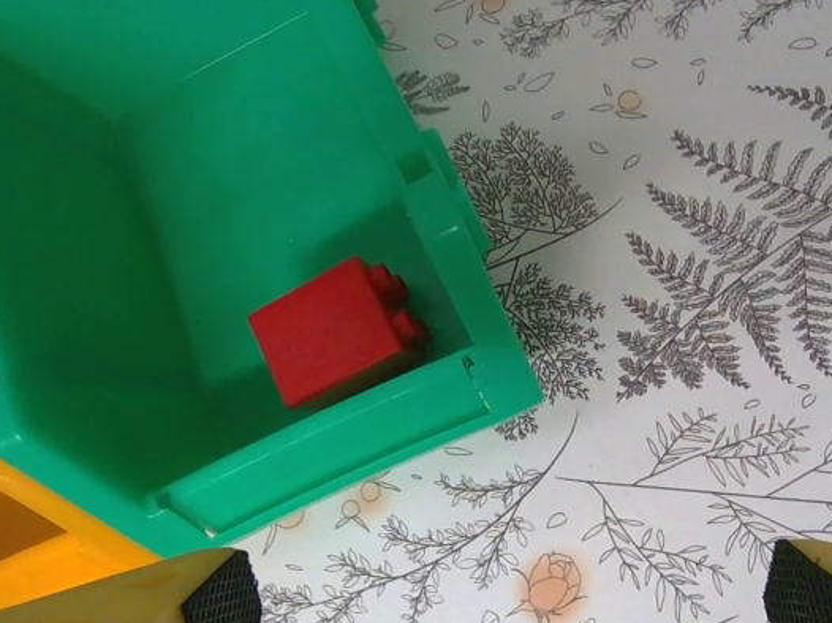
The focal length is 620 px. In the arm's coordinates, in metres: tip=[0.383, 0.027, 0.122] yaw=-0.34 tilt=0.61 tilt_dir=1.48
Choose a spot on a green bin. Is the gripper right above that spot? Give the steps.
Green bin: at (170, 135)
Where the gripper would land: (565, 497)
Offset right in the picture ~ -0.144 m
Offset up in the picture ~ 0.135 m
Picture right, in the arm's axes = (cos(yaw), sin(yaw)) = (cos(-0.34), sin(-0.34)) = (0.943, -0.333)
Picture up, in the arm's axes = (-sin(yaw), cos(yaw)) = (0.333, 0.943)
Move = offset right * picture right + offset up * picture up = -0.144 * (0.943, -0.333) + 0.135 * (0.333, 0.943) = (-0.091, 0.175) m
Target = tip + move = (0.383, 0.027) + (-0.091, 0.175) = (0.292, 0.202) m
Distance to move = sqrt((-0.091)**2 + 0.175**2) = 0.197 m
Lined up (within 0.02 m)? 0.197 >= 0.02, so no
